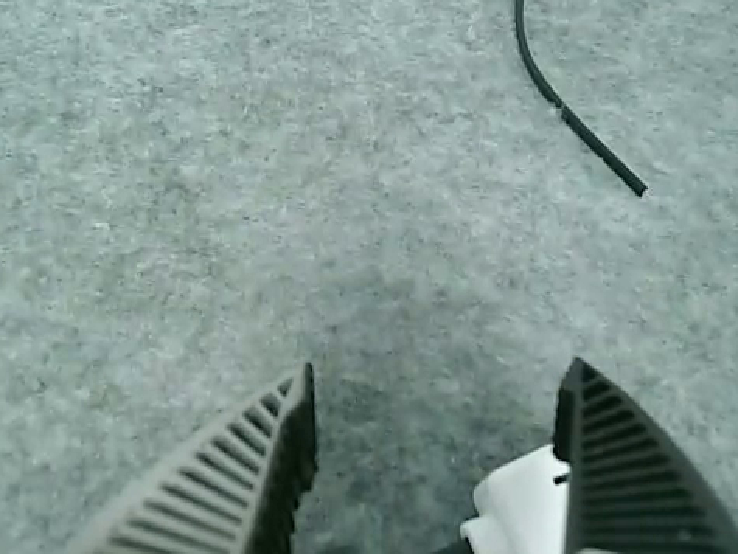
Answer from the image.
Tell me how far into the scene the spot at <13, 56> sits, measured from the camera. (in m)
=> 0.258 meters
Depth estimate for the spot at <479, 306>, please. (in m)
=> 0.222 meters
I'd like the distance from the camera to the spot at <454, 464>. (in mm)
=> 194 millimeters
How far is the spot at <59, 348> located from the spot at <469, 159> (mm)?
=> 151 millimeters
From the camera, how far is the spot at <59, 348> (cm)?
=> 19.9 centimeters
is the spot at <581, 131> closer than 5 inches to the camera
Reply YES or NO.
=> NO
